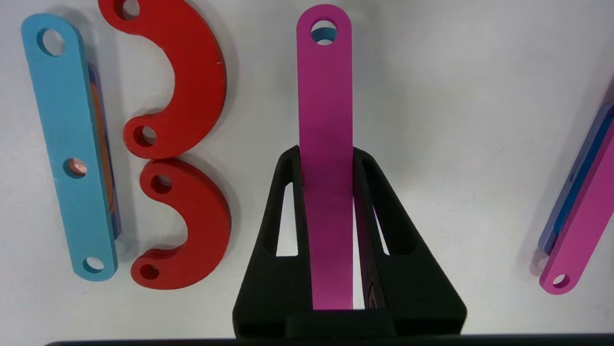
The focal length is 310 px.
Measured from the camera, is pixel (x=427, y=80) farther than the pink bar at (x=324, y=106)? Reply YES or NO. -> YES.
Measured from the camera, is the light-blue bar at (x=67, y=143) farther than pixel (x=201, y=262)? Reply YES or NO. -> NO.
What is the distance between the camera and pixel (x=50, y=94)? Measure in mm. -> 122
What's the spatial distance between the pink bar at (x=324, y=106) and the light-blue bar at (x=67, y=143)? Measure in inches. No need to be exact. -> 4
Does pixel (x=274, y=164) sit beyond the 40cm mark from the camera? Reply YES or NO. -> NO.
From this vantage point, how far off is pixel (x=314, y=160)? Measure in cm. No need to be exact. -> 12
